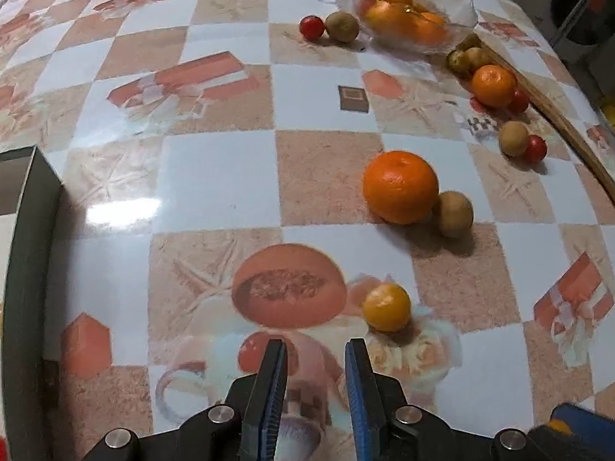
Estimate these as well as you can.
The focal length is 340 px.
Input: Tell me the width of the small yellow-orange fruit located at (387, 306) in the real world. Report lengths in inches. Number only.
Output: 0.9
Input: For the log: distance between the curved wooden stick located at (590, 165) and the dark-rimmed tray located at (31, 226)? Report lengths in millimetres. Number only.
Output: 420
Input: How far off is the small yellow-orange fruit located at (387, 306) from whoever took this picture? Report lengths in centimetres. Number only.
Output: 14.6
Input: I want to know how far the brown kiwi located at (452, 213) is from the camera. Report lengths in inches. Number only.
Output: 6.6
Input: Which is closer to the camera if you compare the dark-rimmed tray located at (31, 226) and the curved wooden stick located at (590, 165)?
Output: dark-rimmed tray
